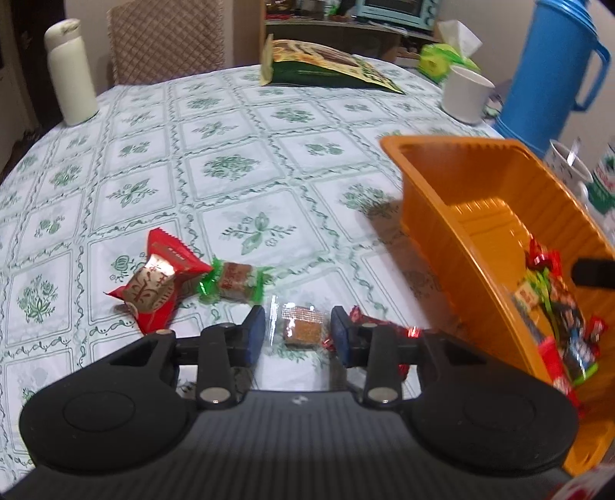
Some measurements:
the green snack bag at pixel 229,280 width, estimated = 23 mm
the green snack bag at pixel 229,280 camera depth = 169 mm
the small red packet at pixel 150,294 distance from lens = 146 mm
